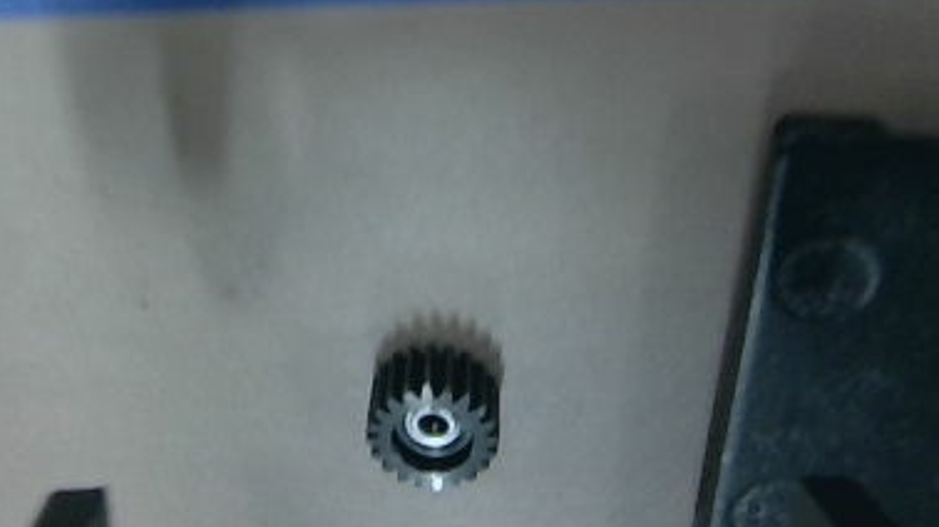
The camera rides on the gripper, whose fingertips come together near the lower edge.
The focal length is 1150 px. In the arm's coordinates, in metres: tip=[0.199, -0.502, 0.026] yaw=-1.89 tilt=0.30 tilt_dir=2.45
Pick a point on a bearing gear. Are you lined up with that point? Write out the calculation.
Bearing gear: at (433, 428)
Where the gripper would land: (451, 396)
Offset right in the picture ≈ -0.003 m
Offset up in the picture ≈ -0.007 m
Picture right, in the arm's axes = (cos(yaw), sin(yaw)) = (cos(-1.89), sin(-1.89)) = (-0.314, -0.949)
Picture up, in the arm's axes = (-sin(yaw), cos(yaw)) = (0.949, -0.314)
Move = offset right × picture right + offset up × picture up = -0.003 × (-0.314, -0.949) + (-0.007) × (0.949, -0.314) = (-0.006, 0.005) m
New position = tip + move = (0.199, -0.502) + (-0.006, 0.005) = (0.193, -0.497) m
Distance to move = √((-0.006)² + 0.005²) = 0.008 m
Lined up (within 0.02 m)? 0.008 < 0.02, so yes
